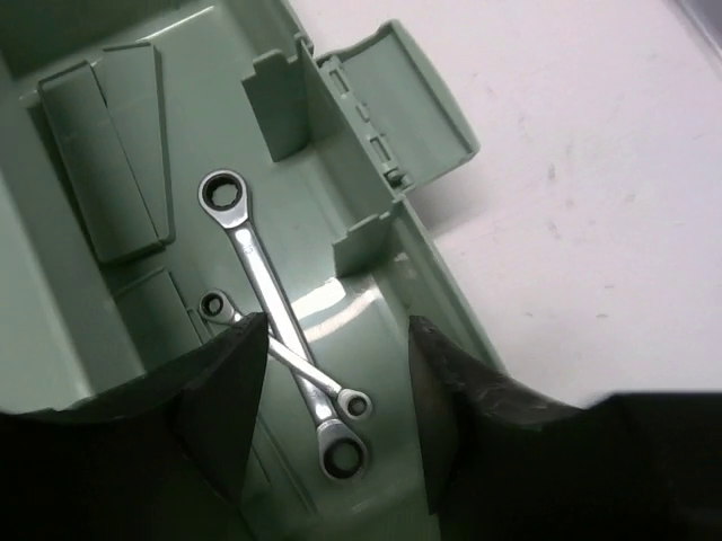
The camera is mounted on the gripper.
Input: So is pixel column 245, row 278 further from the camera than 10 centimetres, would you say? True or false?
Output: True
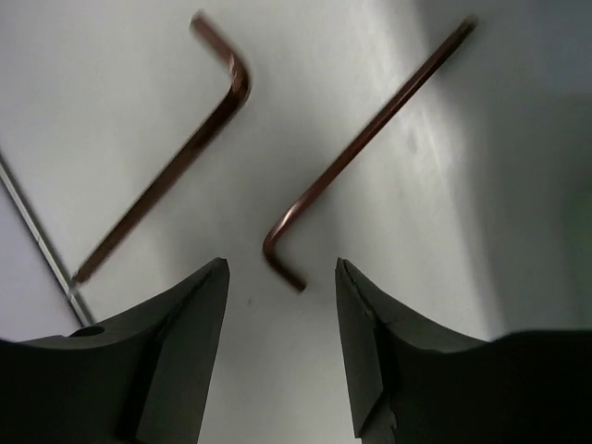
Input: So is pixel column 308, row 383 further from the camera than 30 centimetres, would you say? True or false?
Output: False
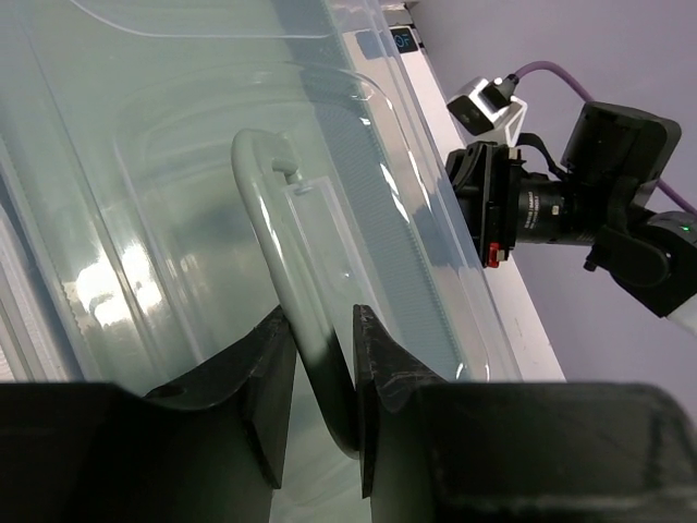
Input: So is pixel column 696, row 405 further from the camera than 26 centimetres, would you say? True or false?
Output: True
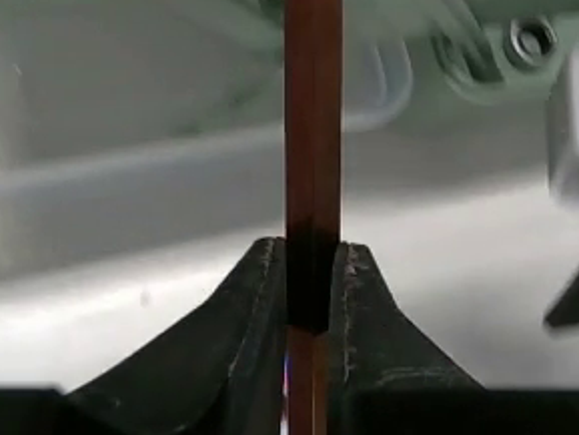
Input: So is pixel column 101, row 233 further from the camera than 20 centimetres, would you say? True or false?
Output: True
